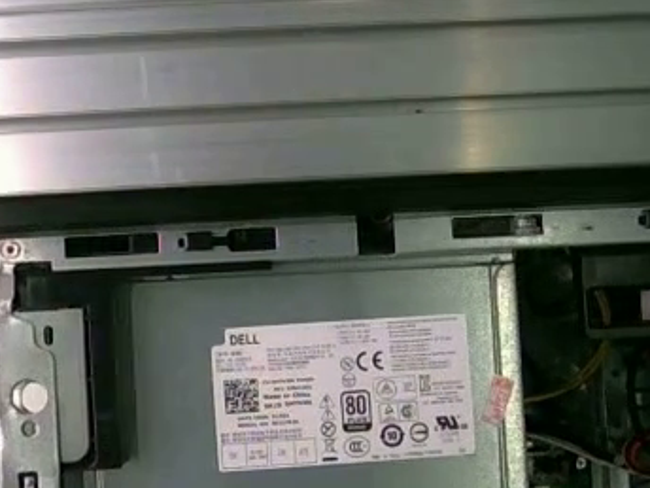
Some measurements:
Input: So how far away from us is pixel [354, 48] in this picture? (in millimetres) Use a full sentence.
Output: In this image, the depth of pixel [354, 48] is roughly 404 millimetres.
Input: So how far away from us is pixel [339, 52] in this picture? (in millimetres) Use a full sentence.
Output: In this image, the depth of pixel [339, 52] is roughly 402 millimetres.
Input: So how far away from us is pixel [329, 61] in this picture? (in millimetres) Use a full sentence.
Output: In this image, the depth of pixel [329, 61] is roughly 401 millimetres.
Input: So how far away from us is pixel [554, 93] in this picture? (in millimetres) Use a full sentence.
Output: In this image, the depth of pixel [554, 93] is roughly 419 millimetres.
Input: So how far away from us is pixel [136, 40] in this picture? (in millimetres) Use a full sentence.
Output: In this image, the depth of pixel [136, 40] is roughly 385 millimetres.
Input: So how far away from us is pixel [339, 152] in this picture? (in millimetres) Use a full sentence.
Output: In this image, the depth of pixel [339, 152] is roughly 396 millimetres.
